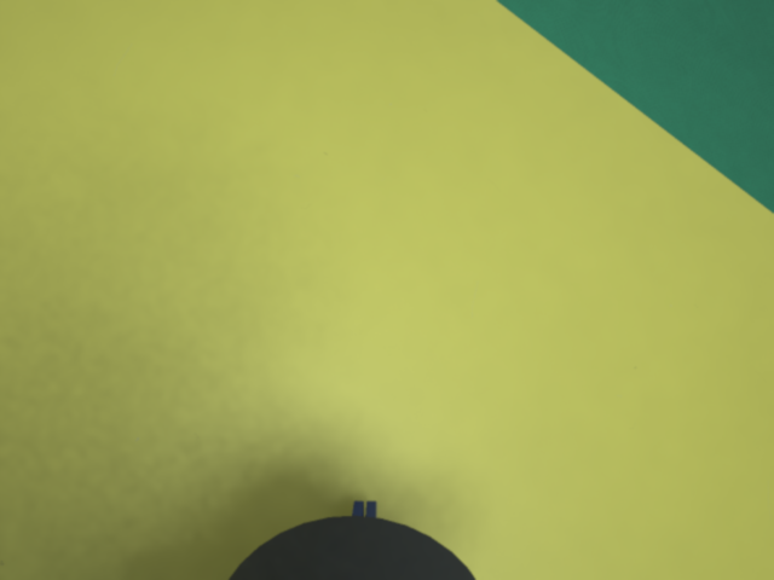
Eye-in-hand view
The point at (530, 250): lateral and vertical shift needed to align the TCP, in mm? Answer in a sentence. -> Lining up the fingers on the point at (530, 250) means moving them 78 millimetres right and 92 millimetres up.
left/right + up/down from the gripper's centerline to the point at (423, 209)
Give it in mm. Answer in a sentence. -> Relative to where the gripper currently aims, the point at (423, 209) lies 25 millimetres right and 111 millimetres up.
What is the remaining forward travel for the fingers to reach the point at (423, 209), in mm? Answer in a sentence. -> Along the gripper's pointing direction, the point at (423, 209) lies ahead of the fingertips by 62 millimetres.
